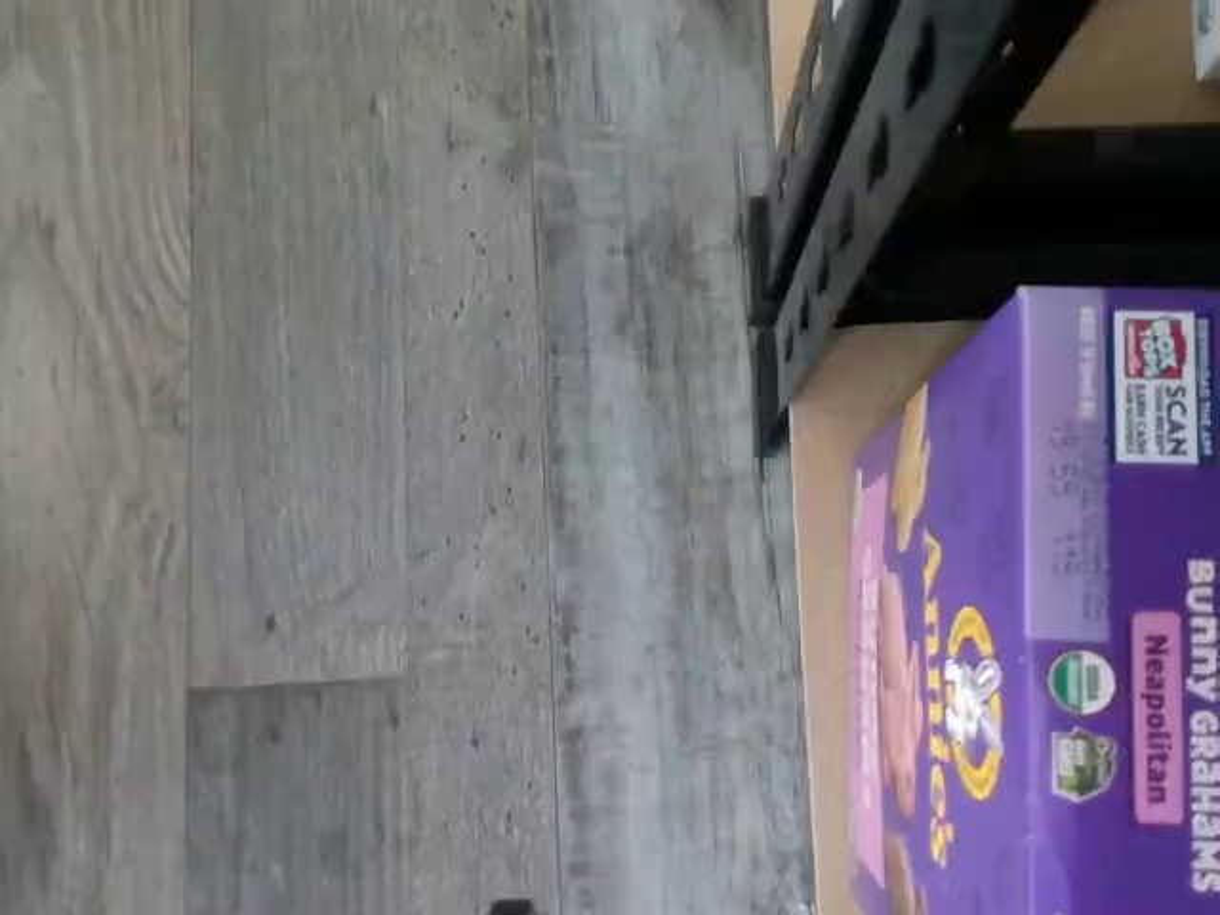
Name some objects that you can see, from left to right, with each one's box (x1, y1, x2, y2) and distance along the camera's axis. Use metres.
- black metal shelf rack: [745, 0, 1220, 452]; 0.210 m
- purple cracker box: [850, 288, 1220, 915]; 0.183 m

